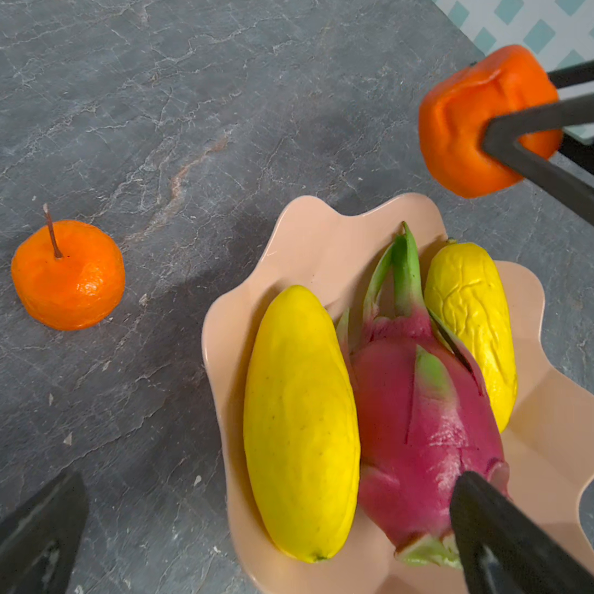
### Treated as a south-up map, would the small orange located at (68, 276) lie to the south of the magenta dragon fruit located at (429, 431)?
yes

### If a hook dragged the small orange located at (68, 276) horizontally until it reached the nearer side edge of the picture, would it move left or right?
left

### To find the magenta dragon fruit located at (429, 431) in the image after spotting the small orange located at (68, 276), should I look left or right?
right

